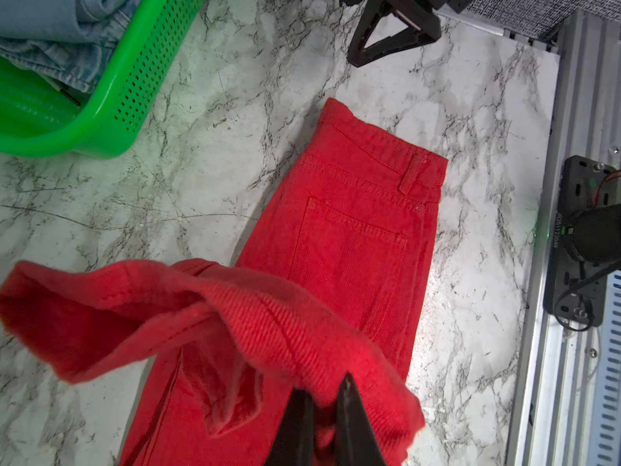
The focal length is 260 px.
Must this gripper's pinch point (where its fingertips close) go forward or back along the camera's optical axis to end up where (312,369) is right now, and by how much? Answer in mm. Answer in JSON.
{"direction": "back", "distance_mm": 22}

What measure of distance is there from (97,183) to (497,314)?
485 millimetres

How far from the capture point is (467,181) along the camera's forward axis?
0.33 metres

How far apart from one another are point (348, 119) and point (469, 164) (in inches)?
6.65

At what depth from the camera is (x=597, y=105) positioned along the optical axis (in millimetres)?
352

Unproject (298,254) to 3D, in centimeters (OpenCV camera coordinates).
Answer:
(-1.2, 2.3, 28.5)

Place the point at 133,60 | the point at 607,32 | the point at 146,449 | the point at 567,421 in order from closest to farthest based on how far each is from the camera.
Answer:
1. the point at 133,60
2. the point at 146,449
3. the point at 567,421
4. the point at 607,32

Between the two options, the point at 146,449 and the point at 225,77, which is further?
the point at 225,77

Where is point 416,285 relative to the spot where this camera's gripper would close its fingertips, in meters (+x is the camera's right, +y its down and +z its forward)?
(0.121, 0.005, 0.206)

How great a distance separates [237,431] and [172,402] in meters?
0.07

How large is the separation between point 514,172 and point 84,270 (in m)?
0.52

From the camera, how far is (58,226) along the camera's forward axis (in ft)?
0.94

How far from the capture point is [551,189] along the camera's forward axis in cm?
32.8

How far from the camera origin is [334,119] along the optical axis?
11.56 inches

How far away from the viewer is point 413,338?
0.29 metres

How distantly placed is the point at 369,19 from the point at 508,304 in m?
0.33

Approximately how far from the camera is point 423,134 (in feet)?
1.08

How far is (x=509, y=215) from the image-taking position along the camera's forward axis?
32.6cm

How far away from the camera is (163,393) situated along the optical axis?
0.27 m

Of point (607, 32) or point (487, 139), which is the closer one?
point (487, 139)

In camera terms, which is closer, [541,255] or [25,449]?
[25,449]

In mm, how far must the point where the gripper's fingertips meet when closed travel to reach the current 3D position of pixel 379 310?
205

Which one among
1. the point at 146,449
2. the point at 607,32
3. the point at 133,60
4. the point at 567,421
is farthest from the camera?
the point at 607,32

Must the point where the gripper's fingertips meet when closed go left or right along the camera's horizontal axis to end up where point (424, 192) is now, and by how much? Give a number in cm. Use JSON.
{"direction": "right", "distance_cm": 13.0}

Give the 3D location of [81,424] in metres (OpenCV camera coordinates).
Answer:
(-0.229, 0.179, 0.265)

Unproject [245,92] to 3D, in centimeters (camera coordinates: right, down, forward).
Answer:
(-7.7, -15.9, 32.1)

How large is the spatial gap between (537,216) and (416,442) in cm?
30.2
